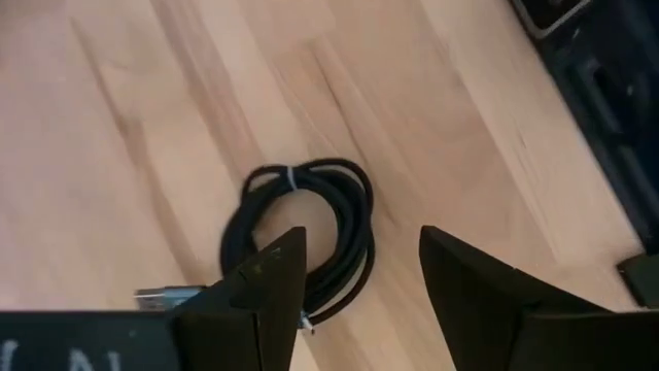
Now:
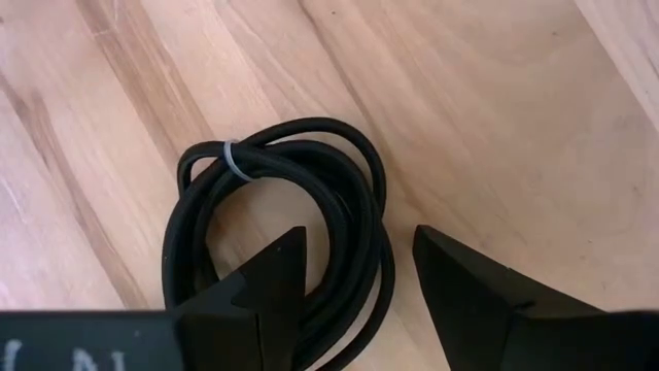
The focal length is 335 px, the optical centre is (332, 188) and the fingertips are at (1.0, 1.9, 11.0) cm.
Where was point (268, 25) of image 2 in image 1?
[306, 95]
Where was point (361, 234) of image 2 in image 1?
[356, 228]
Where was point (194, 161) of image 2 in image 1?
[258, 176]
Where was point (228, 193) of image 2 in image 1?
[274, 199]
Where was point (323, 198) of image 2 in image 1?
[335, 205]
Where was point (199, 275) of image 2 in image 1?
[243, 254]
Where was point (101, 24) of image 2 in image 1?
[194, 80]
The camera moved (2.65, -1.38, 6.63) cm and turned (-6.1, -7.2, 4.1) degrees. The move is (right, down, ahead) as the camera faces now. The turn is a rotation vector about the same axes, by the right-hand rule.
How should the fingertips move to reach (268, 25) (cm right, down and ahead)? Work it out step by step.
In image 1: (306, 95)
Lens distortion: small
Without the rotation = (306, 95) rotated by (6.1, 7.2, -4.1) degrees = (340, 56)
Disparity in x = 340 − 268 = 72 px
Pixels from centre = 340 − 332 = 8 px
Depth = (focal length × move right − pixels from centre × move ahead) / disparity = (335 × 2.65 − 8 × 6.63) / 72 = (887.75 − 53.04) / 72 = 834.71 / 72 = 11.6 cm
Right of the camera = (x − centre x) × depth / focal length = (268 − 332) × 11.6 / 335 = -2.2 cm
Down from the camera = (y − centre y) × depth / focal length = (25 − 188) × 11.6 / 335 = -5.6 cm
From the fingertips = (right, down, depth) − fingertips = (-2.2, -5.6, 11.6) − (1.0, 1.9, 11.0) = (-3.2, -7.5, 0.6) cm
Between the fingers? no
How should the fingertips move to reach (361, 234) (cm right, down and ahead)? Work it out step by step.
In image 1: (356, 228)
Lens distortion: small
Without the rotation = (356, 228) rotated by (6.1, 7.2, -4.1) degrees = (400, 189)
Disparity in y = 189 − 234 = -45 px
Pixels from centre = 189 − 188 = 1 px
Depth = (focal length × move down − pixels from centre × move ahead) / disparity = (335 × (-1.38) − 1 × 6.63) / (-45) = (-462.3 − 6.63) / (-45) = -468.93 / (-45) = 10.4 cm
Right of the camera = (x − centre x) × depth / focal length = (361 − 332) × 10.4 / 335 = 0.9 cm
Down from the camera = (y − centre y) × depth / focal length = (234 − 188) × 10.4 / 335 = 1.4 cm
From the fingertips = (right, down, depth) − fingertips = (0.9, 1.4, 10.4) − (1.0, 1.9, 11.0) = (-0.1, -0.5, -0.6) cm
Between the fingers? yes
